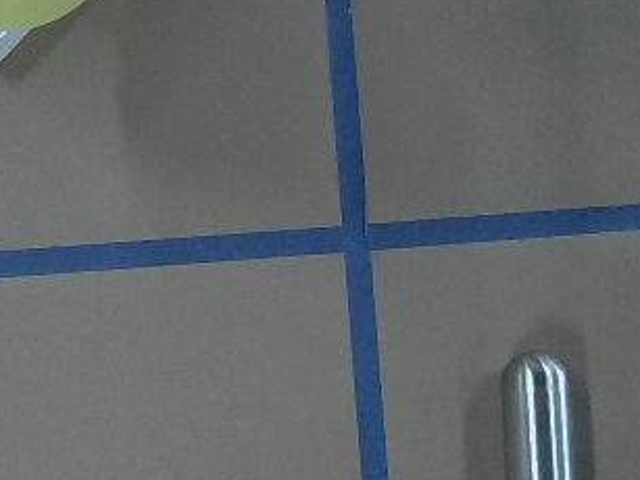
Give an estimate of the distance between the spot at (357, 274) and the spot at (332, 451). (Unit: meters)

~0.07 meters

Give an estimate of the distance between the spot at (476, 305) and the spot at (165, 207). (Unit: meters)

~0.12 meters

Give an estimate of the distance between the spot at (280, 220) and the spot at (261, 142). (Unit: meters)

~0.03 meters

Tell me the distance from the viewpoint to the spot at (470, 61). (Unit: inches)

15 inches.

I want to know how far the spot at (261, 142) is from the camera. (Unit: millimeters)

That's 362 millimeters.

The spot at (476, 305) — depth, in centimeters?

The camera is 36 centimeters from the spot at (476, 305).

